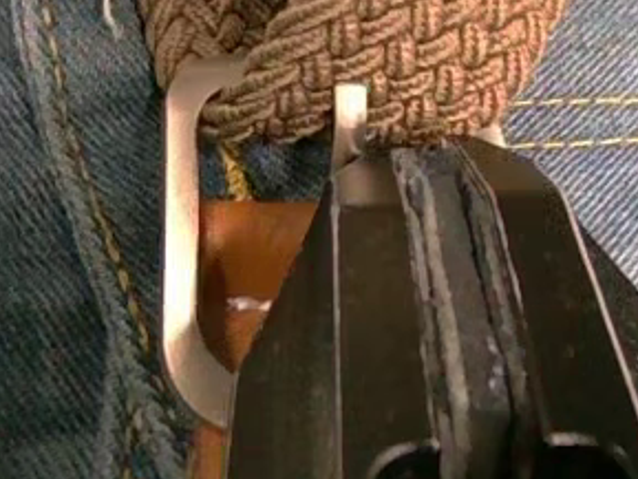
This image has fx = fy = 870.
Going by depth from the camera, is the buckle near (184, 259) the nearer one relative to the point at (316, 274)? (Y/N) Answer: N
Report the point-to-point distance between the point at (197, 148) and the point at (378, 102). No need to be exact. Answer: 2 cm
If I'm looking through this camera, how far away is the point at (378, 102)? No need to be exact. Answer: 9 cm
The point at (226, 277) is how far from the point at (98, 360)? No need to be exact. Answer: 2 cm
Are the camera and the point at (98, 360) separated by more than 5 cm? (Y/N) Answer: Y
